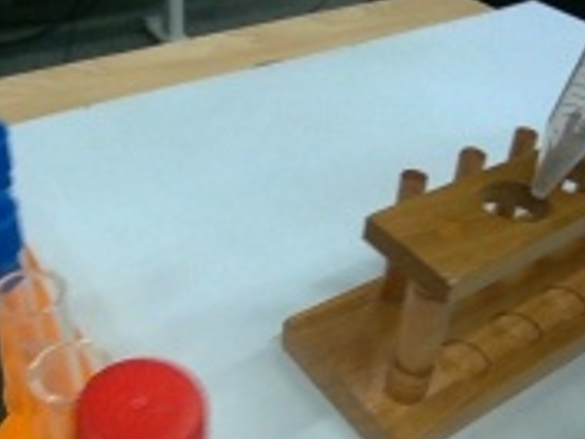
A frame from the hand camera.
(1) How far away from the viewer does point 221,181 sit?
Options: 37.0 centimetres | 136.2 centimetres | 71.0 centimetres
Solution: 37.0 centimetres
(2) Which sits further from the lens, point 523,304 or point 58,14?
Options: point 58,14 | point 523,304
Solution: point 58,14
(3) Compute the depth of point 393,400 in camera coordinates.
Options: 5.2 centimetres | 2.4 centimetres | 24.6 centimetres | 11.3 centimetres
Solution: 24.6 centimetres
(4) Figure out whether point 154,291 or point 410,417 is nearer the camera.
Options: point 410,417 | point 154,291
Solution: point 410,417
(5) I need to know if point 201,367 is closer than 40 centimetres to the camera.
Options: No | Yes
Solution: Yes
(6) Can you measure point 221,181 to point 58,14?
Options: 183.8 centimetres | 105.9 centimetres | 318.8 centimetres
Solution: 183.8 centimetres
